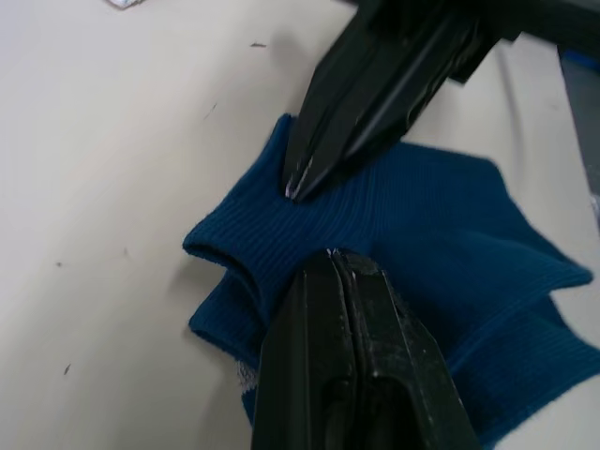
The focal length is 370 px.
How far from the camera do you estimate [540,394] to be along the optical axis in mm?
75

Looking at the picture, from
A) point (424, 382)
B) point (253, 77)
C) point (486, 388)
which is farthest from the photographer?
point (253, 77)

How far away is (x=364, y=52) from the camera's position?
0.337ft

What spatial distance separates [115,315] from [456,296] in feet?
0.299

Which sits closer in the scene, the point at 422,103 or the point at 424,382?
the point at 424,382

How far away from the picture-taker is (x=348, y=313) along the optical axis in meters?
0.066

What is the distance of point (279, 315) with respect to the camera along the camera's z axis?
2.78 inches

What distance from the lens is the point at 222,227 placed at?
87 millimetres

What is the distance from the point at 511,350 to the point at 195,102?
0.448ft

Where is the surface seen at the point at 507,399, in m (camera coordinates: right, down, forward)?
(0.043, 0.037, 0.076)

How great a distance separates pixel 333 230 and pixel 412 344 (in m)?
0.047

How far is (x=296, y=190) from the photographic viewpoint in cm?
10.1

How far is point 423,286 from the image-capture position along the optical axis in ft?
0.309

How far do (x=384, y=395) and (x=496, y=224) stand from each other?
0.088m

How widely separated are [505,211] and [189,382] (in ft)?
0.374

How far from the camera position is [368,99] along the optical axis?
0.098 meters

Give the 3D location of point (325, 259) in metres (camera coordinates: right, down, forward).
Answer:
(0.006, 0.008, 0.080)

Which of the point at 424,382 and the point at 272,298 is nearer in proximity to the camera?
the point at 424,382

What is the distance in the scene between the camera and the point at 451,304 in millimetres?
87

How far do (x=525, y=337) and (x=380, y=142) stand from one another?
0.058 metres

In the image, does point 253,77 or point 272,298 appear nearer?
point 272,298

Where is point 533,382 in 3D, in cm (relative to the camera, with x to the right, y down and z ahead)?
(4.9, 3.4, 7.7)

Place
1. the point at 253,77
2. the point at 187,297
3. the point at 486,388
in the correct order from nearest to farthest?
the point at 486,388 → the point at 187,297 → the point at 253,77
